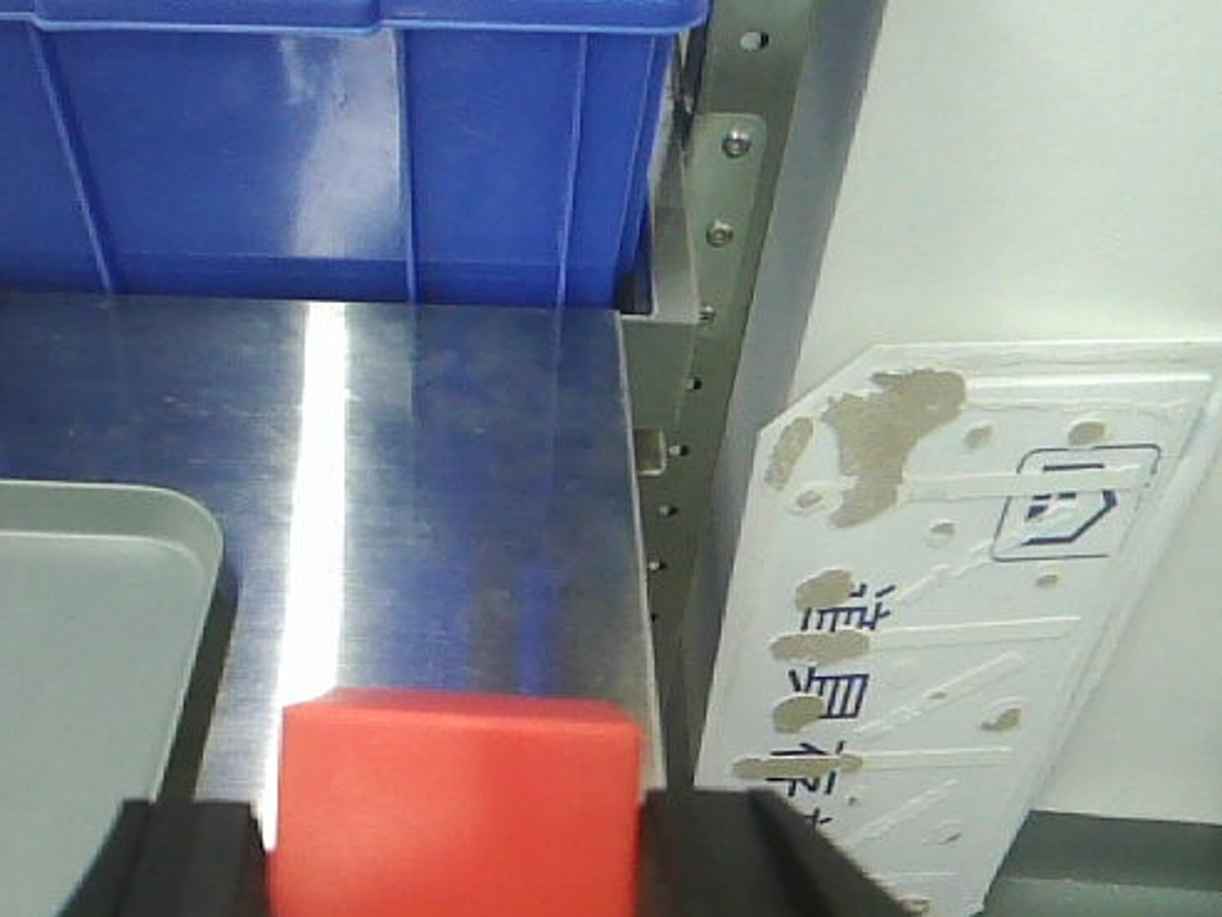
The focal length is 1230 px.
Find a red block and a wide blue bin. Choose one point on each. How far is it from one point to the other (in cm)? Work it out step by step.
Red block: at (454, 853), depth: about 10.8 cm
Wide blue bin: at (427, 147), depth: about 50.2 cm
Offset across the image: about 19.0 cm
Depth offset = 50.2 - 10.8 = 39.4 cm
Distance = sqrt(offset across the image^2 + depth offset^2) = sqrt(19.0^2 + 39.4^2) = 43.7 cm
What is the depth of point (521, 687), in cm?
38.1
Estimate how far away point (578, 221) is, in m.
0.53
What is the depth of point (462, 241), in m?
0.54
